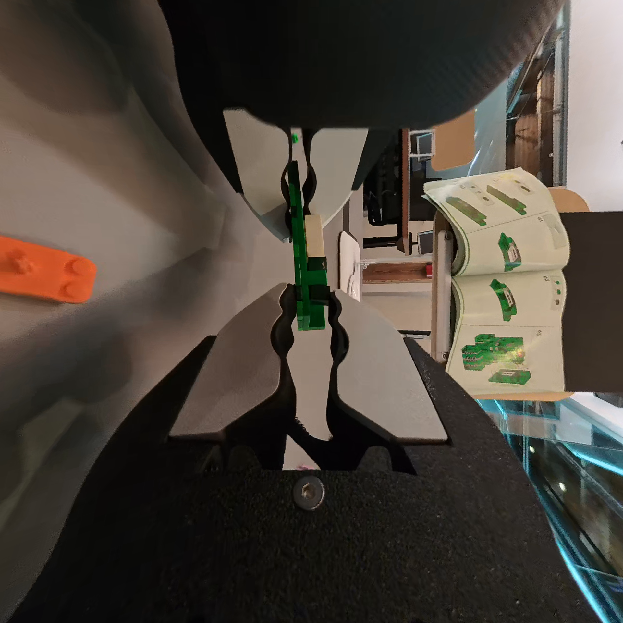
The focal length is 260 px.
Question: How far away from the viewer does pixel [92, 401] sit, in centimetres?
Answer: 10.2 cm.

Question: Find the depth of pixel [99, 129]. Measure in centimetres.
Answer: 10.4 cm.

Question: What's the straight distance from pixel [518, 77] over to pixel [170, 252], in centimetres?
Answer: 530.6 cm.

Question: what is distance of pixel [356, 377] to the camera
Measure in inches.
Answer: 3.1 in.

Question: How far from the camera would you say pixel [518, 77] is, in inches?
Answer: 135.8 in.

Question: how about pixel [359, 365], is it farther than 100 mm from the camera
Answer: No.

